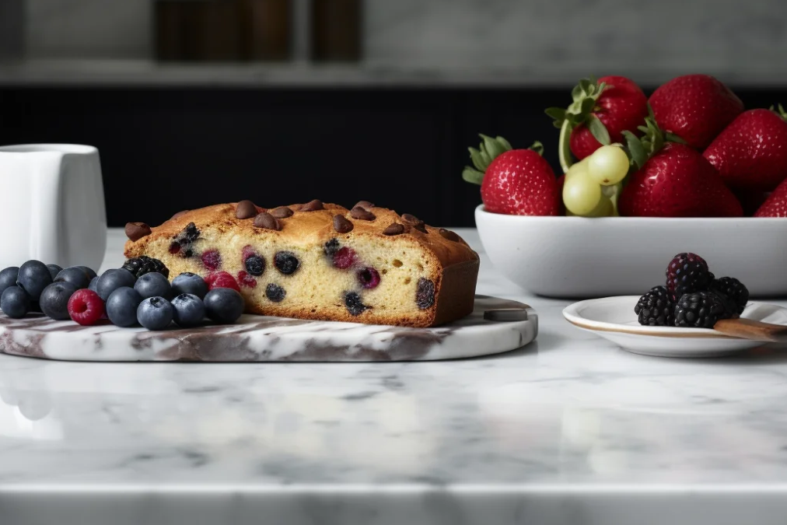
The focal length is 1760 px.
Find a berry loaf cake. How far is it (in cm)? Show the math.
Location: (321, 261)
Edge pixels: (125, 230), (473, 281)
Apparent size = √((473 - 125)² + (281 - 230)²) = 352 px
Physical size ≈ 20.5 cm
Distance from the camera = focal length · physical size / apparent size = 1760 · 20.5 / 352 = 102.5 cm
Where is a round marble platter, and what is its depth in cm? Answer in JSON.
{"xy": [259, 337], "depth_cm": 95.2}
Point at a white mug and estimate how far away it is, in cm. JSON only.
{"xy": [40, 206], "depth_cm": 109.3}
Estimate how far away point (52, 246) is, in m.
1.094
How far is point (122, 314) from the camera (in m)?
0.962
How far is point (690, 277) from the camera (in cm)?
96.7
